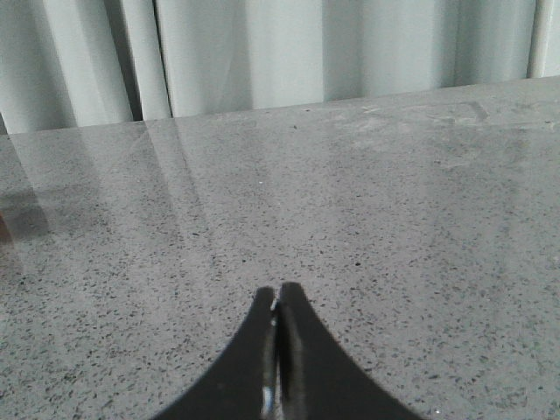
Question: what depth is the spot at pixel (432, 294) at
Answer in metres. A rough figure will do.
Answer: About 0.24 m

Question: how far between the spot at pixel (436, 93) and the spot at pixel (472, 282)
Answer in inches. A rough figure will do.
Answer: About 17 in

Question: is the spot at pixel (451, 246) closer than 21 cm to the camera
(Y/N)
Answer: N

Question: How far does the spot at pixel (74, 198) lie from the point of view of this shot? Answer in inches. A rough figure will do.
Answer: About 16 in

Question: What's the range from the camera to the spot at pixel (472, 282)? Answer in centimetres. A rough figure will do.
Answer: About 24 cm

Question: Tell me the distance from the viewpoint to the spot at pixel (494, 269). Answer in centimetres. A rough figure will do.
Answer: About 25 cm

